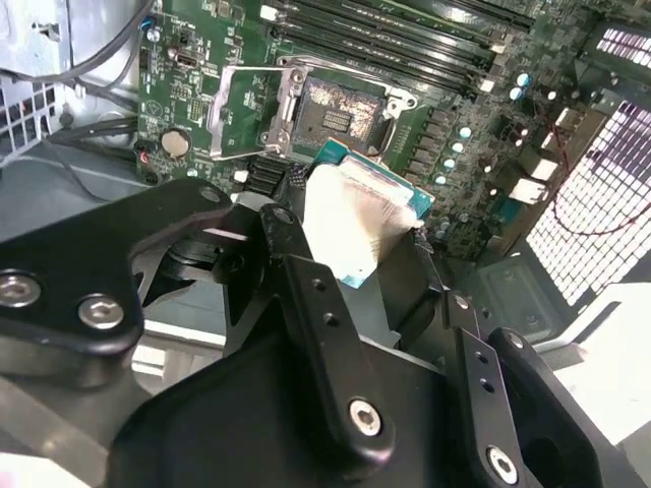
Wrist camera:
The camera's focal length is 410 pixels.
What's the distance from my viewpoint to point (512, 176)?
(A) 7.4 cm
(B) 30.3 cm
(C) 15.0 cm
(D) 3.6 cm
B
In this picture, how far from the camera is point (527, 124)?
(A) 17.2 cm
(B) 29.4 cm
(C) 50.3 cm
(D) 85.8 cm
B
How far away from the viewer does point (253, 186) sit?
(A) 32.8 cm
(B) 15.6 cm
A
Of point (286, 393) and point (179, 166), which has the smaller depth?
(A) point (286, 393)
(B) point (179, 166)
A
Is point (485, 93) nearer than 12 cm to the camera or not?
(A) No
(B) Yes
A
what's the real distance point (179, 166) to point (286, 393)
(A) 6.3 cm
(B) 13.5 cm
(C) 62.3 cm
(D) 29.0 cm
D
